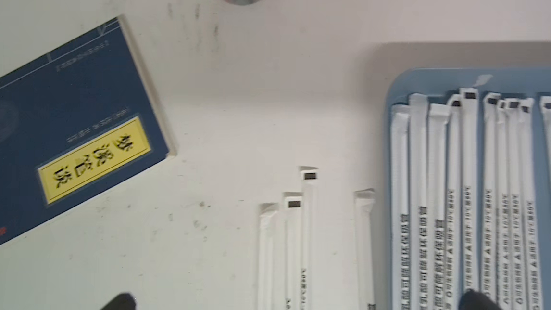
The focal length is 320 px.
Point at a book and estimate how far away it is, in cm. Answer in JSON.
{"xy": [56, 131], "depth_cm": 27.1}
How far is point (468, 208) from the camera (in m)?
0.247
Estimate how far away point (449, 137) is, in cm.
25.9
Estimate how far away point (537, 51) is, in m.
0.271
